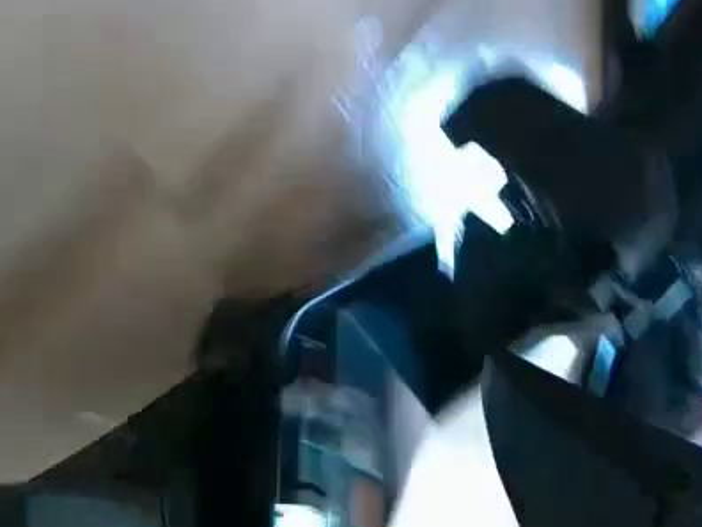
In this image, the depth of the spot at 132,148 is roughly 0.106 m.
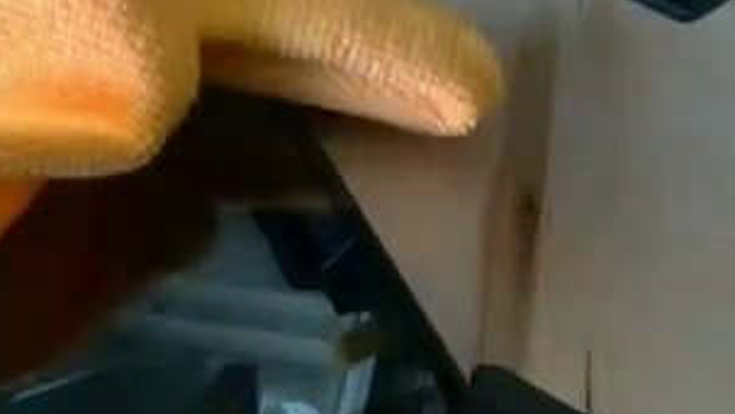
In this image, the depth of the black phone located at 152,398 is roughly 0.115 m.
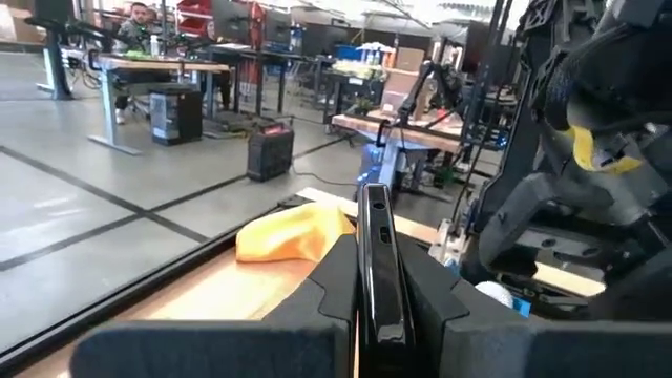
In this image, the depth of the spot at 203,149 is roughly 3.668 m.
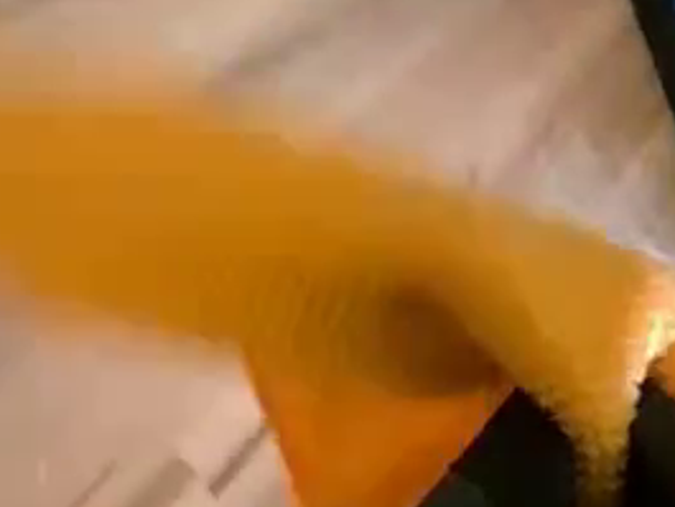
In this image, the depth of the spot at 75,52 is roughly 0.253 m.
